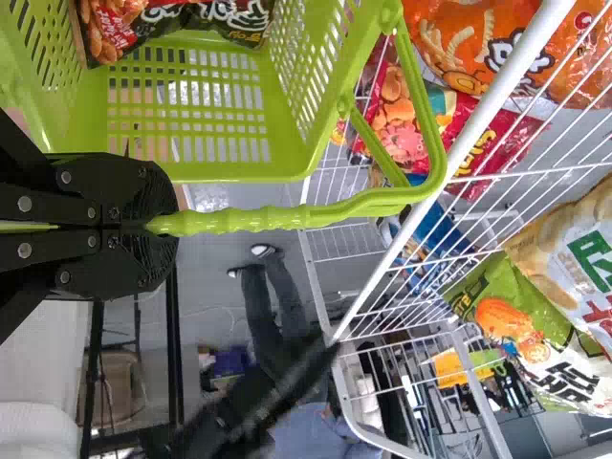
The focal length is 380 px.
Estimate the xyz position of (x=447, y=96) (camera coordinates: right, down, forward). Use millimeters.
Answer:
(194, -177, 511)

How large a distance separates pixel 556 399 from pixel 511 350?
3.01 inches

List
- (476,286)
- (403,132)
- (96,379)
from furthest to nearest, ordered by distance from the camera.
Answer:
(96,379) > (403,132) > (476,286)

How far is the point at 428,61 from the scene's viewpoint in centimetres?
47.3

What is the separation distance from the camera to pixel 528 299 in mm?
438

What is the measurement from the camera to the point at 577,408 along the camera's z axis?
1.496 feet

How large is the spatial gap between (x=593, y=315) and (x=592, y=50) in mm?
249

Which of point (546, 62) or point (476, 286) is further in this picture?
point (476, 286)

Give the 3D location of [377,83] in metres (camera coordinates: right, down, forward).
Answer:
(0.102, -0.203, 0.534)

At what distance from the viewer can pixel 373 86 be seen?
54.0 centimetres

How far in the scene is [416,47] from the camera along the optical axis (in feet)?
1.53

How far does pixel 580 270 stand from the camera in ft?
1.14

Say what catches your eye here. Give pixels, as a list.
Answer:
- lime-green plastic handle (240, 220)

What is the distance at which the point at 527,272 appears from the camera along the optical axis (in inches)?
15.84

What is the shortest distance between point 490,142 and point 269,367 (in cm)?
44.2

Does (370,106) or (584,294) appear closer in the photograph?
(584,294)

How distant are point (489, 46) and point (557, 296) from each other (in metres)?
0.27

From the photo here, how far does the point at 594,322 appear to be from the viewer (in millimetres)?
355
